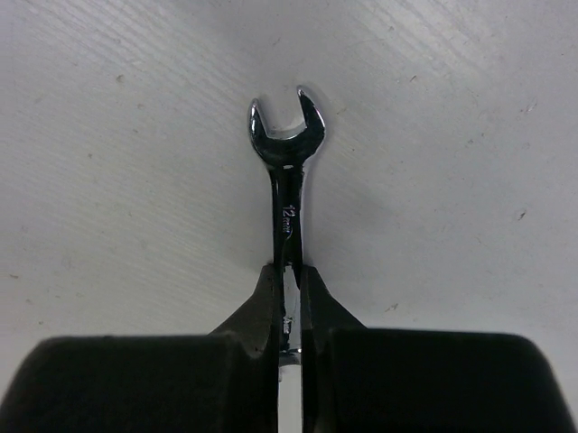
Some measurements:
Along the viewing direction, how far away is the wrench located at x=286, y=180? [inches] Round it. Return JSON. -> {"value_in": 5}
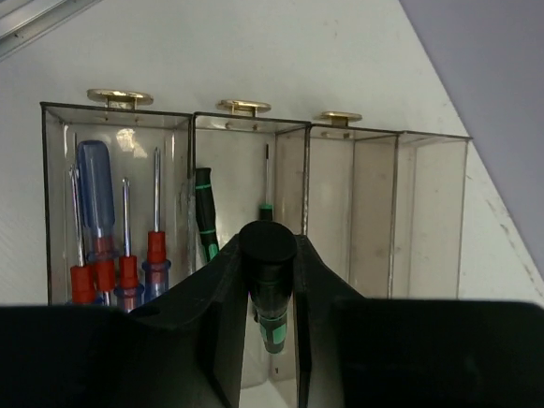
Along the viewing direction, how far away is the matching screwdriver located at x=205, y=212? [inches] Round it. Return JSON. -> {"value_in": 11}
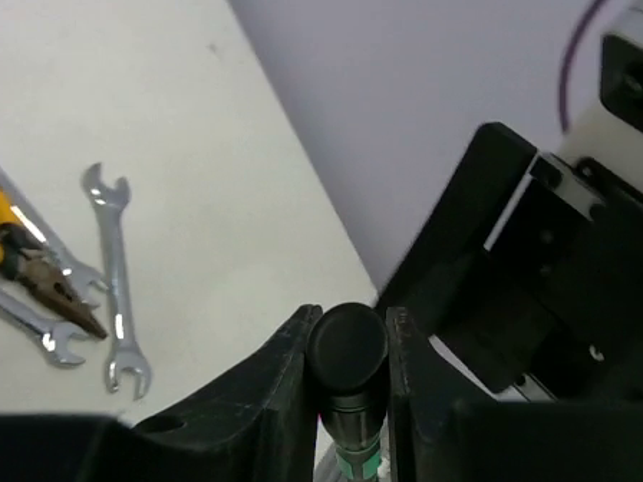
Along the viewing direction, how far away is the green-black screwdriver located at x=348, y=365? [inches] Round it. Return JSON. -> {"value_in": 5}
